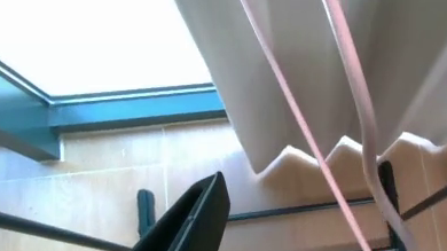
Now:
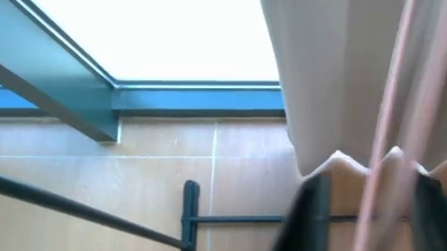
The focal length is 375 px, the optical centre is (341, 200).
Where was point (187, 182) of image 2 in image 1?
[140, 192]
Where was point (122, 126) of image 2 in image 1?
[63, 143]
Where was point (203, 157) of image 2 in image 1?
[154, 165]
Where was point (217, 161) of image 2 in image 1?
[168, 167]
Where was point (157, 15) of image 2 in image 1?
[84, 25]
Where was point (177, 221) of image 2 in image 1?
[133, 232]
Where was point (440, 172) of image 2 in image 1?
[390, 154]
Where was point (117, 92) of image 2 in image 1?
[54, 108]
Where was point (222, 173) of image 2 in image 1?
[176, 179]
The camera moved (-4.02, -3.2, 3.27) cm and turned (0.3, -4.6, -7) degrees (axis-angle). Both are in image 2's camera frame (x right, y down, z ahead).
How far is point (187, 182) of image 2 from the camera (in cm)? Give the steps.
Same point in image 1: (140, 192)
Lens distortion: small
With the camera's turn undone = (140, 192) rotated by (-0.3, 4.6, 7) degrees = (179, 173)
Shift in y = 173 − 182 = -9 px, too small to triangulate
Depth by eye ≈ 112.3 cm
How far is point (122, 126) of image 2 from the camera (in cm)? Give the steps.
Same point in image 1: (63, 143)
Lens distortion: small
With the camera's turn undone = (63, 143) rotated by (-0.3, 4.6, 7) degrees = (116, 118)
Shift in y = 118 − 126 = -8 px, too small to triangulate
Depth by eye ≈ 117.8 cm
